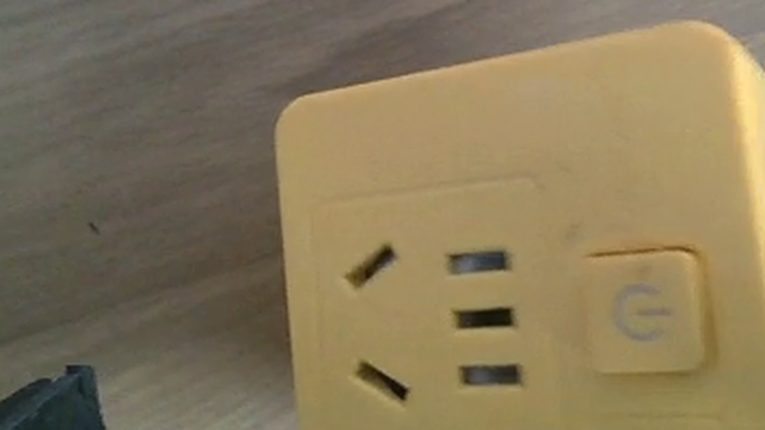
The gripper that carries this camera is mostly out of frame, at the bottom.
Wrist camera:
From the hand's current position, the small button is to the right.
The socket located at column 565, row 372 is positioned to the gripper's right.
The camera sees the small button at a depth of 3.2 inches.
